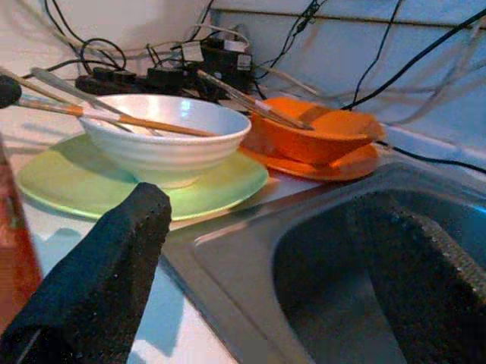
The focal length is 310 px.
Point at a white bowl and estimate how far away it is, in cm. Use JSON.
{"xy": [169, 161], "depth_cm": 24.6}
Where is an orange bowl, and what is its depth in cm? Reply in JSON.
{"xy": [301, 145], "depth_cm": 36.7}
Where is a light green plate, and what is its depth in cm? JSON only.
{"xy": [70, 177], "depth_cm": 27.6}
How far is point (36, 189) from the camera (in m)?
0.248
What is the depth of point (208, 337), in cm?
16.4
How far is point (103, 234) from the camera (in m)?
0.068
